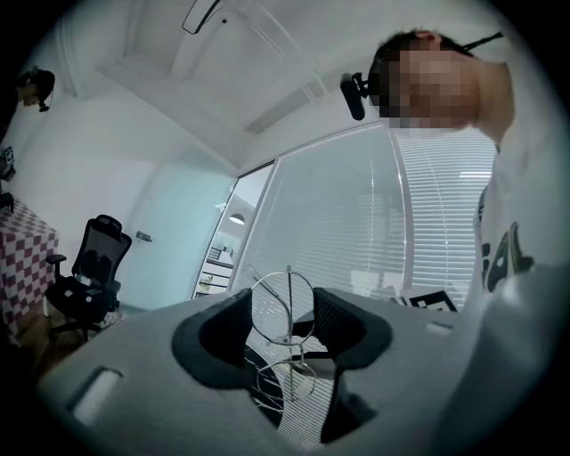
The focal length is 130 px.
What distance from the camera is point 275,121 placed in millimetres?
2167

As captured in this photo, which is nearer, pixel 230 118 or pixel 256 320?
pixel 256 320

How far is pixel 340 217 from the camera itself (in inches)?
28.08

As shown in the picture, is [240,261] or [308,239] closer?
[308,239]

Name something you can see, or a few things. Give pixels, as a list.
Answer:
- white ceiling [178,89]
- wire glasses [289,298]

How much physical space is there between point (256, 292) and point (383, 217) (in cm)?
87.8

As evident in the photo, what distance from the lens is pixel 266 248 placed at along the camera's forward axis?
96.6 centimetres

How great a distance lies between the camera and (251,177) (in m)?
1.906

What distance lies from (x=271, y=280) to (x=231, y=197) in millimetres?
1651

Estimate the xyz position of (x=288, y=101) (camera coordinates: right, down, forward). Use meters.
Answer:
(0.040, -2.067, 1.750)

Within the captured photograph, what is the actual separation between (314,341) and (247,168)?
2120mm

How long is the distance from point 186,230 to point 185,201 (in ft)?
1.262

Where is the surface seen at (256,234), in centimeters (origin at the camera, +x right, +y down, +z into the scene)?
(-23.8, 6.5, 109.5)

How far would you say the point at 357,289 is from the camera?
0.519m

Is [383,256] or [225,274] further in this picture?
[225,274]

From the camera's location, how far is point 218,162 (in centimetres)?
187.2

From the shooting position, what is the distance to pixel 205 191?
174.6 cm

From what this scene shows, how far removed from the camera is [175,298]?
1411 millimetres
